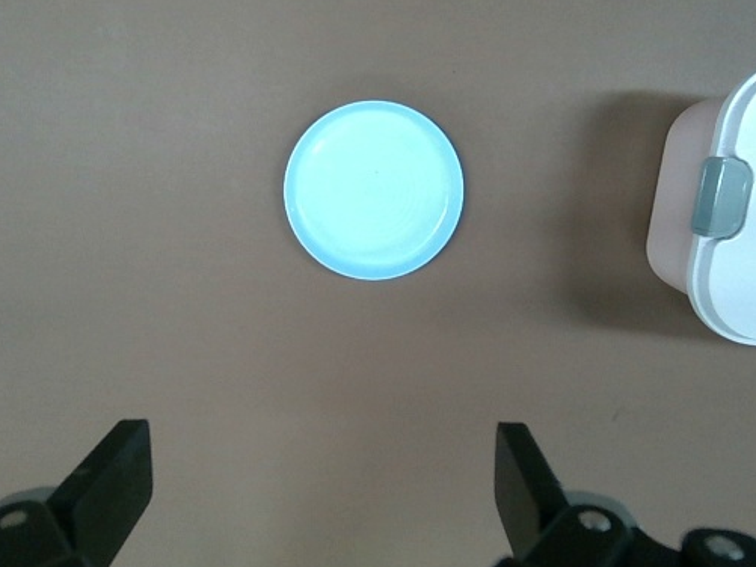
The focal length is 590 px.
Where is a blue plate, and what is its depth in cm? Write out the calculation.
Pixel: (373, 178)
Endpoints: (284, 190), (462, 190)
Apparent size = 462 - 284 = 178 px
Physical size: about 18.5 cm
Distance from the camera = focal length * physical size / apparent size = 590 * 18.5 / 178 = 61.3 cm
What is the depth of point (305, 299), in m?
0.641
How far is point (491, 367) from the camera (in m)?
0.651
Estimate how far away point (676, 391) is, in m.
0.655
